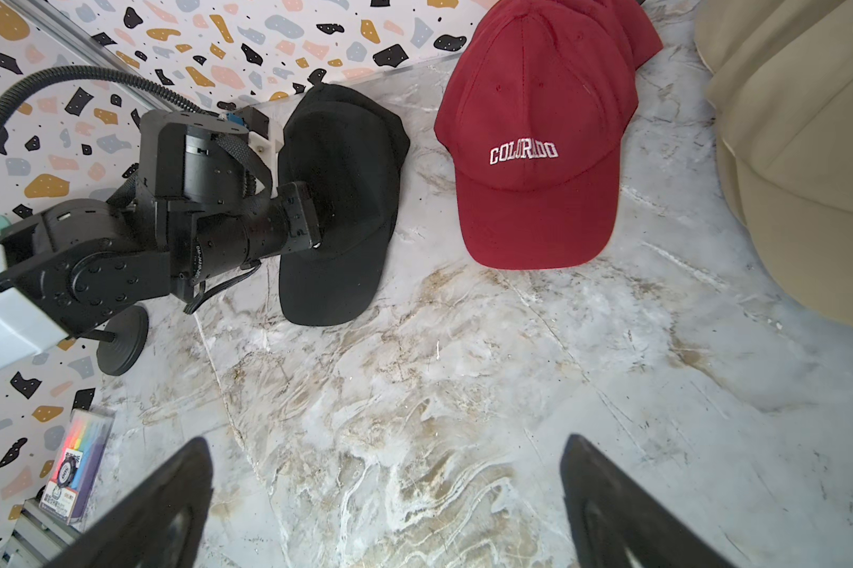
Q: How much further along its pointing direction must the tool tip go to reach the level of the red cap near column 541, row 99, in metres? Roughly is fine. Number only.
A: 0.30
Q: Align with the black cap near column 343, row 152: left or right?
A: left
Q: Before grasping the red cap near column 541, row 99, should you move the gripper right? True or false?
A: True
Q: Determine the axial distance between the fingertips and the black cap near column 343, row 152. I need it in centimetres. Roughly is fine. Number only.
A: 40
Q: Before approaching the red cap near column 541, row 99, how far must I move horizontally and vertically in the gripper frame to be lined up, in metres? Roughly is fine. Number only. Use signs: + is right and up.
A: 0.14, 0.06
